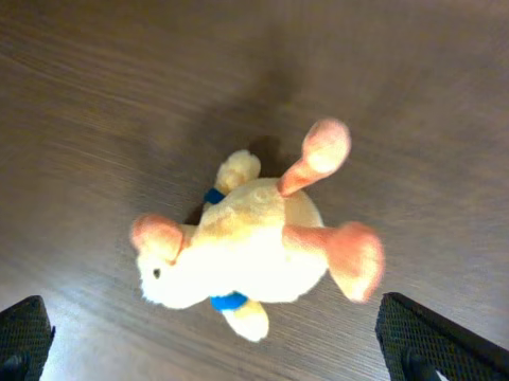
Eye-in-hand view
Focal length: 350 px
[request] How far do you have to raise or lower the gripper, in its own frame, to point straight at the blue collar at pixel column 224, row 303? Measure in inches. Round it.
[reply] Move the gripper 3in down.
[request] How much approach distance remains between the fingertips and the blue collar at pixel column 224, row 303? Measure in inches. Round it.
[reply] The blue collar at pixel column 224, row 303: 3in.
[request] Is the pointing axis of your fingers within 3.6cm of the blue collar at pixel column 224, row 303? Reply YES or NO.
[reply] NO
